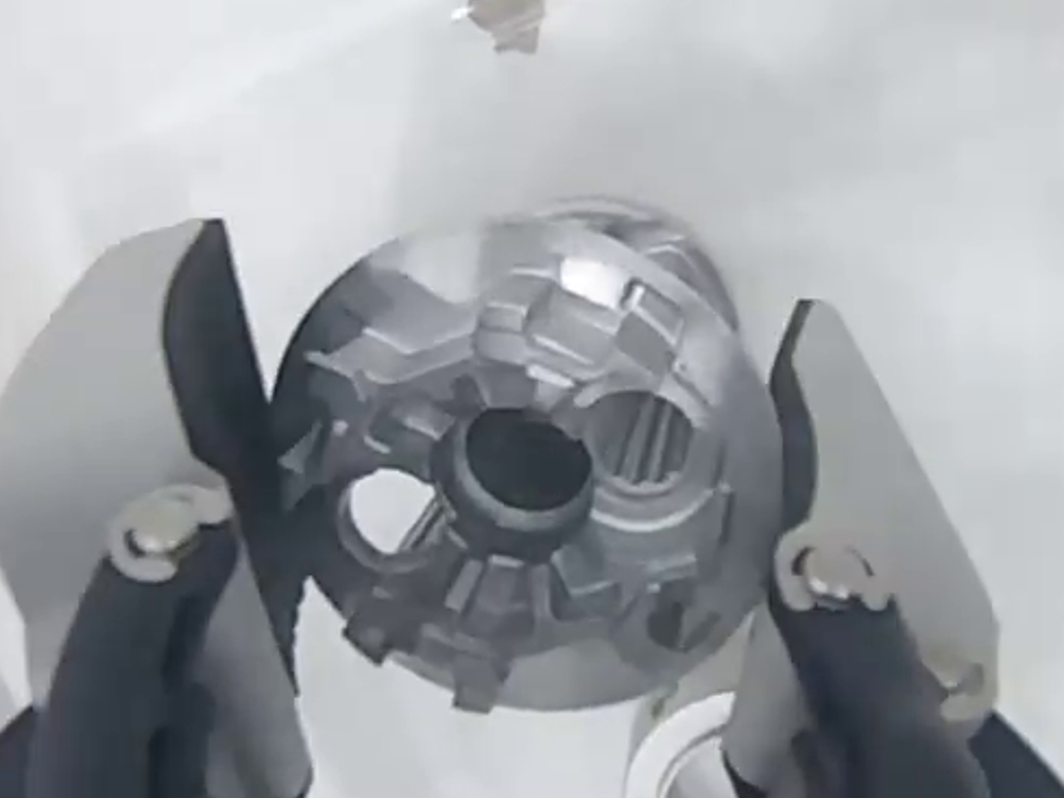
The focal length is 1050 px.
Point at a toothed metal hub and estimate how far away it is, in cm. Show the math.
Position in the image: (550, 389)
Opposite edges: (485, 228), (582, 706)
Apparent span = sqrt((582 - 485)**2 + (706 - 228)**2) = 488 px
True span ~ 5.3 cm
Depth = focal length * true span / apparent span = 1050 * 5.3 / 488 = 11.4 cm
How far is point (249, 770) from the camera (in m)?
0.10
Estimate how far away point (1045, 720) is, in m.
0.16
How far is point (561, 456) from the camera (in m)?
0.11
